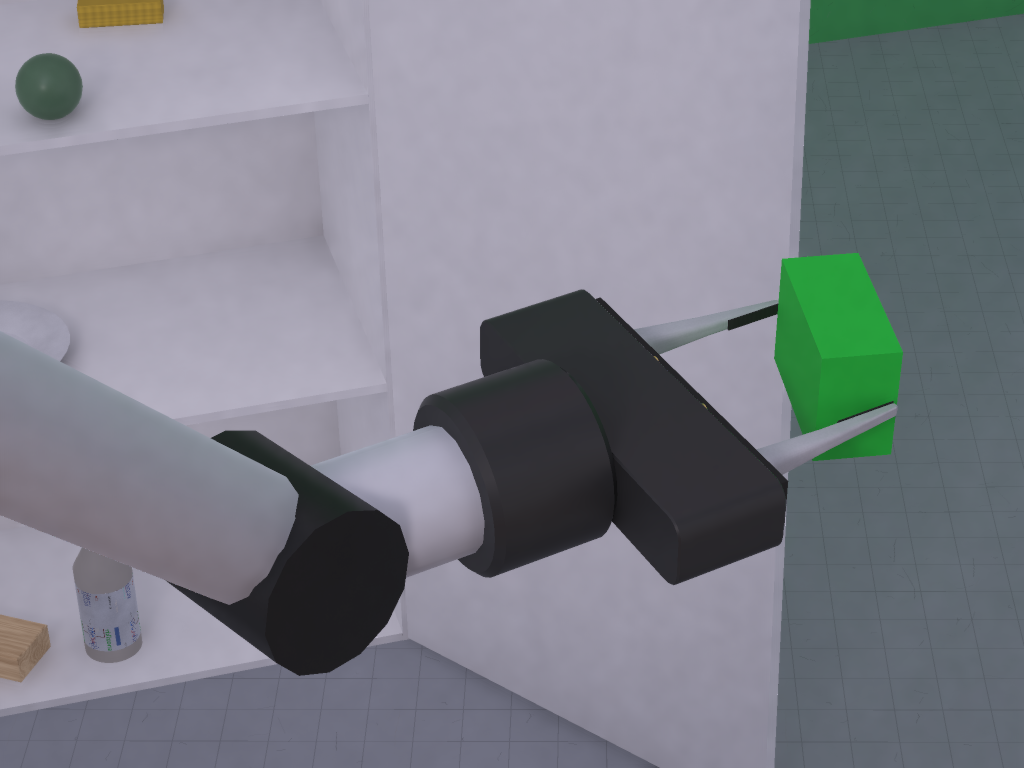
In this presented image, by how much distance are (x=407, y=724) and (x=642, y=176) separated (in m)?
0.660

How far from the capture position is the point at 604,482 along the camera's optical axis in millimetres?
844

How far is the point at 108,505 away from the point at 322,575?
116 millimetres

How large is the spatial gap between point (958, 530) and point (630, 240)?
75.0 centimetres

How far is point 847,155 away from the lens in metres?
3.240

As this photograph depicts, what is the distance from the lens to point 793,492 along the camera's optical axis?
101.46 inches

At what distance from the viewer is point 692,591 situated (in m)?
2.067

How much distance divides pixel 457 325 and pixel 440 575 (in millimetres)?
301

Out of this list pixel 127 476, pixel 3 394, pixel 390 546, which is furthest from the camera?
pixel 390 546

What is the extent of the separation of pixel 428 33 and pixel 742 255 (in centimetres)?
33.8

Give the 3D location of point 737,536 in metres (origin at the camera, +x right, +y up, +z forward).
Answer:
(0.080, -0.054, 0.832)

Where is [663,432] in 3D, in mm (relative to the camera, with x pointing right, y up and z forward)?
(55, -18, 857)

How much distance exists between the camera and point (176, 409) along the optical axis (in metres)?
2.183

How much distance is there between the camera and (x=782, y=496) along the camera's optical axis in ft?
2.738

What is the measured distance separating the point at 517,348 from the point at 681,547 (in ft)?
0.394

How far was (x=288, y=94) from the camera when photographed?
6.734 ft

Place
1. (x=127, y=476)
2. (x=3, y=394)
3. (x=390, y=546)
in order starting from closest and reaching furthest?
(x=3, y=394)
(x=127, y=476)
(x=390, y=546)

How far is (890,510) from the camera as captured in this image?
8.348 ft

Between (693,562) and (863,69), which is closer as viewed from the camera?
(693,562)

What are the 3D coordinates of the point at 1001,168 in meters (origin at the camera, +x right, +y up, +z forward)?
(0.665, 0.293, 3.197)

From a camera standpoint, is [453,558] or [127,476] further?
[453,558]

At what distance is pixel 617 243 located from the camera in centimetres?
193.7
